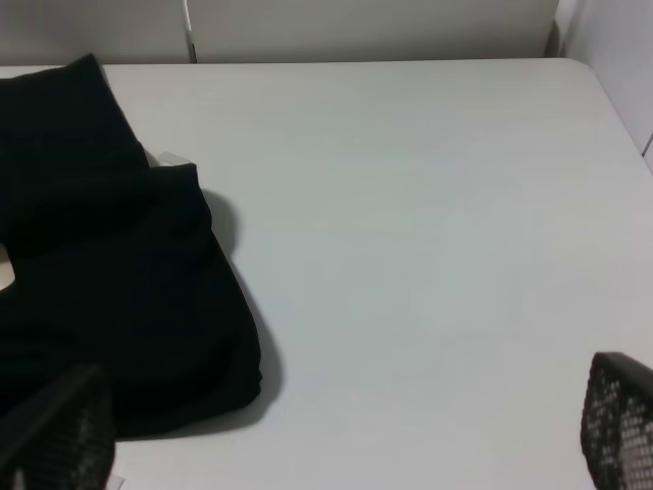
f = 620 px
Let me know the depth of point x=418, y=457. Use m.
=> 0.384 m from the camera.
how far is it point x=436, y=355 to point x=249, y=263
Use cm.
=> Close to 15.9 cm.
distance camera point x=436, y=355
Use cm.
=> 43.2 cm from the camera.
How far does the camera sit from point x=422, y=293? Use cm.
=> About 46.7 cm.
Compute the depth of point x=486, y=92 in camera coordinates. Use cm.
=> Estimated at 63.7 cm.
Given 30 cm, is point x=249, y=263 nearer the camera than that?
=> no
